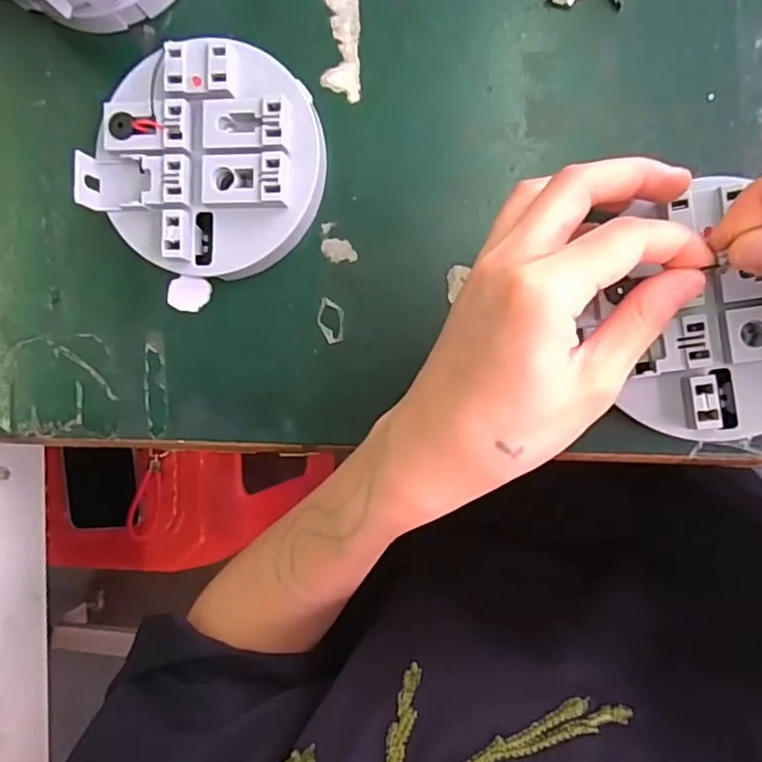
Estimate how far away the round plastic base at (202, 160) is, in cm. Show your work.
Opposite edges: (73, 159), (326, 159)
Real size: about 11.5 cm
Apparent size = 326 - 73 = 253 px
Focal length: about 590 px
Distance = focal length * real size / apparent size = 590 * 11.5 / 253 = 26.8 cm
